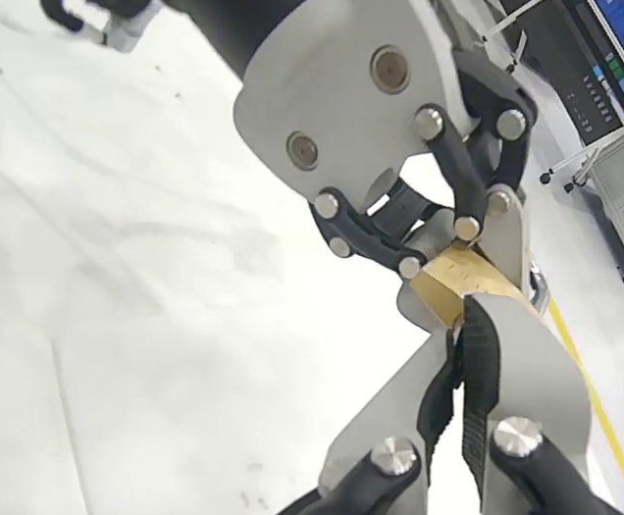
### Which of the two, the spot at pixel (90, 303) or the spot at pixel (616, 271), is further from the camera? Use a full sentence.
Comparing the spot at pixel (616, 271) and the spot at pixel (90, 303), the more distant object is the spot at pixel (616, 271).

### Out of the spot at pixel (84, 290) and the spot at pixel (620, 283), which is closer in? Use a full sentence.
In the depth comparison of the spot at pixel (84, 290) and the spot at pixel (620, 283), the closer one is the spot at pixel (84, 290).

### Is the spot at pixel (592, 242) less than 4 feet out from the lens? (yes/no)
No

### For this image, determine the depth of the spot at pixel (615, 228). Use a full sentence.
The estimated depth of the spot at pixel (615, 228) from the camera is 10.6 feet.

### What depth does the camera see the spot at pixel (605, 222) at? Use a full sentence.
In this image, the depth of the spot at pixel (605, 222) is roughly 10.5 feet.

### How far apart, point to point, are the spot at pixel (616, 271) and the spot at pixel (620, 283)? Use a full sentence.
The Euclidean distance from the spot at pixel (616, 271) to the spot at pixel (620, 283) measures 0.3 feet.

